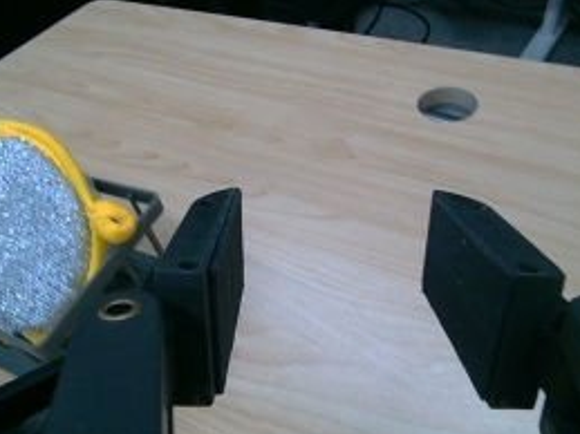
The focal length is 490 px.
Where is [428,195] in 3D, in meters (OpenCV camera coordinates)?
(0.101, -0.015, 0.351)

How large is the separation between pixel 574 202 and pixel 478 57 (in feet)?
0.63

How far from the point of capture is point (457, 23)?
1.71 m

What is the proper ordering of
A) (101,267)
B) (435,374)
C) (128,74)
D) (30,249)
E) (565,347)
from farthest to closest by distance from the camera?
(128,74), (435,374), (30,249), (101,267), (565,347)

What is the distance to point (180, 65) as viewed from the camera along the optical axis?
53.2 cm

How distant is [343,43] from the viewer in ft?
1.67

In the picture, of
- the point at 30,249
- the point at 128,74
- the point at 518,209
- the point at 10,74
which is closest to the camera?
the point at 30,249

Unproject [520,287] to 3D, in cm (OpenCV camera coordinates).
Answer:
(3.5, 1.1, 7.3)

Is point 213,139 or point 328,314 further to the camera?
point 213,139

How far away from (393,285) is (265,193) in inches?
5.00

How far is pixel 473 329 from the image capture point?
0.276ft

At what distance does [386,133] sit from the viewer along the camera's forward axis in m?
0.40

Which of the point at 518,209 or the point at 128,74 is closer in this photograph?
the point at 518,209

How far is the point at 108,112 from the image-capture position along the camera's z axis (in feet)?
1.62

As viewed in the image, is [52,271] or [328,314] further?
[328,314]

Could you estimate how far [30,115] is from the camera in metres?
0.52

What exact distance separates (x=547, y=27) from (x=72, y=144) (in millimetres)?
1531

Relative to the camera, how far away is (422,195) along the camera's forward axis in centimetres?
35.2

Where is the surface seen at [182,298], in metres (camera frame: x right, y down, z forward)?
(-0.016, 0.012, 0.074)

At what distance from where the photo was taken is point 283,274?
1.072 ft

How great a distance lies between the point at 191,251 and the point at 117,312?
0.01 metres

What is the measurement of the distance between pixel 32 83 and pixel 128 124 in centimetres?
17.7

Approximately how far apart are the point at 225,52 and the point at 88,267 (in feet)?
1.21
